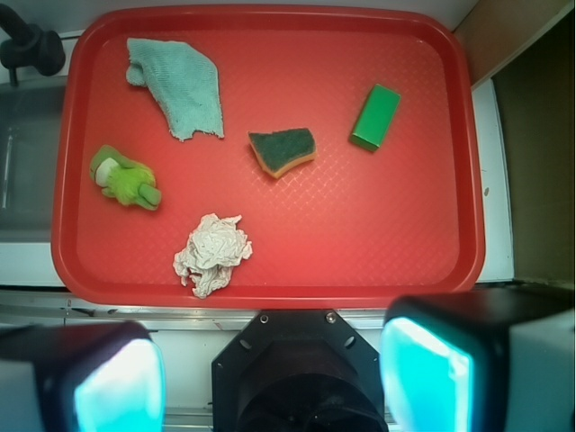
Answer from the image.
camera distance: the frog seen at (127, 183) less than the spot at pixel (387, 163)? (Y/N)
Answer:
Y
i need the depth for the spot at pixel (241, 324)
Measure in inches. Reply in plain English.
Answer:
The spot at pixel (241, 324) lies at roughly 10.9 in from the camera.
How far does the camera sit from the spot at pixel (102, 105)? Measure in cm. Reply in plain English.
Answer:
The range from the camera to the spot at pixel (102, 105) is 28.7 cm.
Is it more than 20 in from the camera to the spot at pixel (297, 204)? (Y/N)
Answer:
N
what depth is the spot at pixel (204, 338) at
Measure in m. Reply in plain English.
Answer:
The spot at pixel (204, 338) has a depth from the camera of 0.277 m.
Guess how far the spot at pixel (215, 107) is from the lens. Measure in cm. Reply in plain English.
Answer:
The camera sees the spot at pixel (215, 107) at a depth of 28.6 cm.
